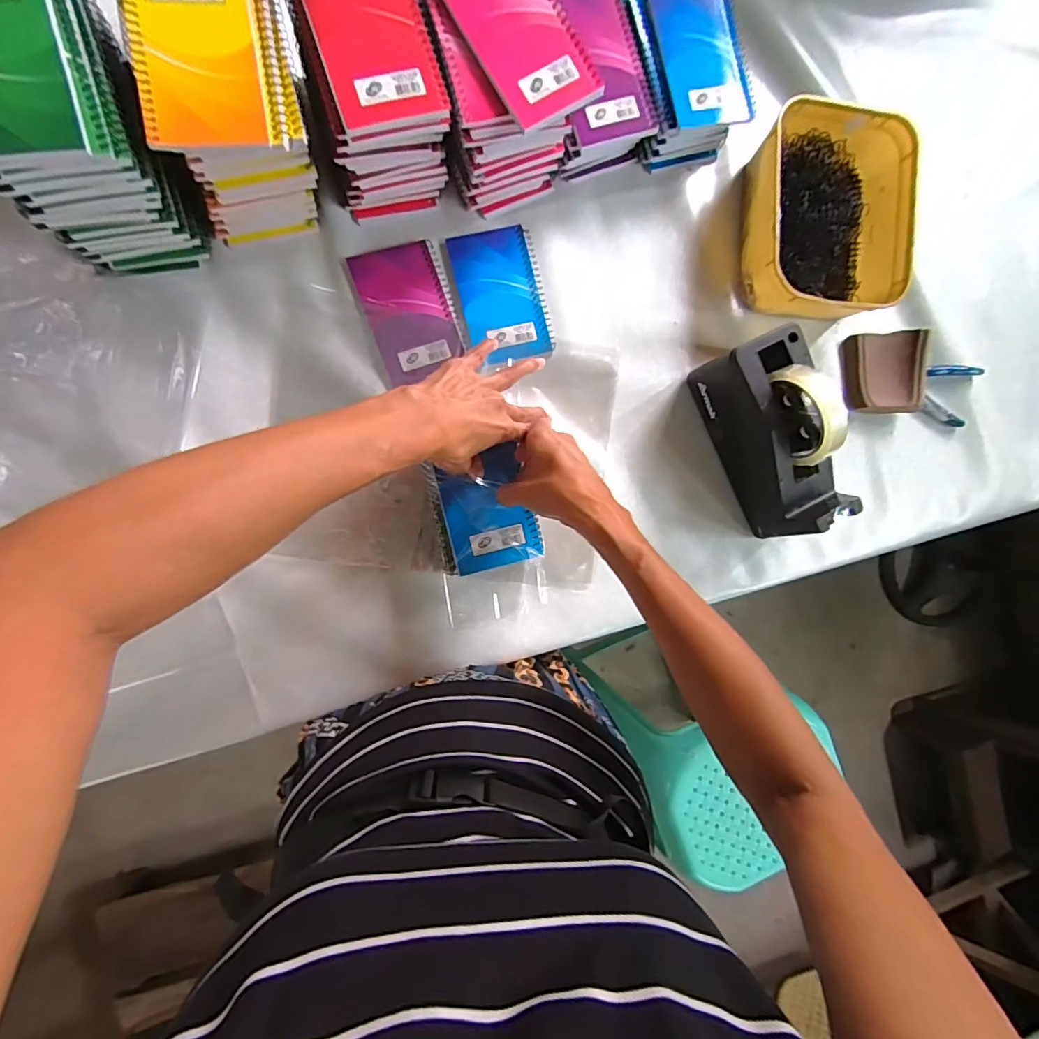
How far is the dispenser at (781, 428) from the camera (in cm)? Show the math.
Opposite edges: (739, 345), (817, 533)
True span ≈ 20.7 cm
Apparent span = √((817 − 739)² + (533 − 345)²) = 204 px
Focal length ≈ 480 px
Distance from the camera = focal length × true span / apparent span = 480 × 20.7 / 204 = 48.7 cm
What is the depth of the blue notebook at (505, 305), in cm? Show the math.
Opposite edges: (480, 232), (514, 362)
True span ≈ 13.8 cm
Apparent span = √((514 − 480)² + (362 − 232)²) = 134 px
Distance from the camera = focal length × true span / apparent span = 480 × 13.8 / 134 = 49.4 cm
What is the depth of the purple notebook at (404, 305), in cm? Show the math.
Opposite edges: (378, 250), (422, 380)
True span ≈ 13.6 cm
Apparent span = √((422 − 378)² + (380 − 250)²) = 137 px
Distance from the camera = focal length × true span / apparent span = 480 × 13.6 / 137 = 47.6 cm
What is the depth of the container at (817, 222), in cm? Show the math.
Opposite edges: (828, 99), (828, 321)
True span ≈ 23.8 cm
Apparent span = 321 − 99 = 222 px
Distance from the camera = focal length × true span / apparent span = 480 × 23.8 / 222 = 51.5 cm
